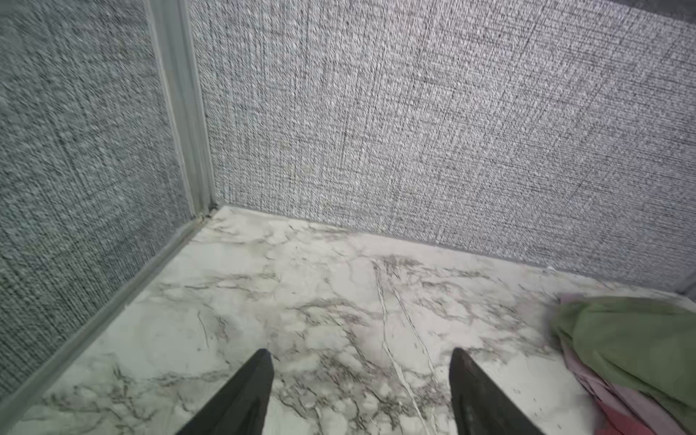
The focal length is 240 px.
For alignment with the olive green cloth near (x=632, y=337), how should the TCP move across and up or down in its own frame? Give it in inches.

right 14.3 in, then down 7.1 in

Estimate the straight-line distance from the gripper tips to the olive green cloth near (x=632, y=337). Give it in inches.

17.2 in

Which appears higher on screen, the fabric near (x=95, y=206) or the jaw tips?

the fabric near (x=95, y=206)

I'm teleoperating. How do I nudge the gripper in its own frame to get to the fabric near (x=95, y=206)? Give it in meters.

left 0.356 m, then down 0.042 m, then forward 0.250 m

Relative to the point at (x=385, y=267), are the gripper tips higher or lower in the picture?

lower

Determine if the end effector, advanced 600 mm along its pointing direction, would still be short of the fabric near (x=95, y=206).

nope

